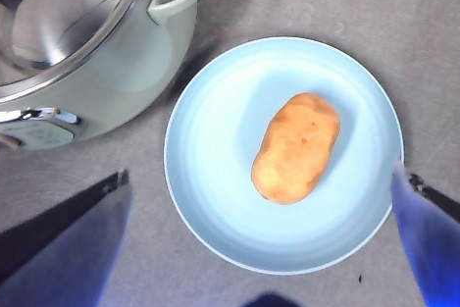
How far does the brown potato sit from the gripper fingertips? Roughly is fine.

208 mm

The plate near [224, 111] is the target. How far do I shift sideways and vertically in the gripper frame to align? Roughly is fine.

36 mm left, 86 mm down

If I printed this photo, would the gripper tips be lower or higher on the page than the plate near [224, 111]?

lower

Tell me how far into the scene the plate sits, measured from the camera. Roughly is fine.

402 mm

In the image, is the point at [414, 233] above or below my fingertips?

below

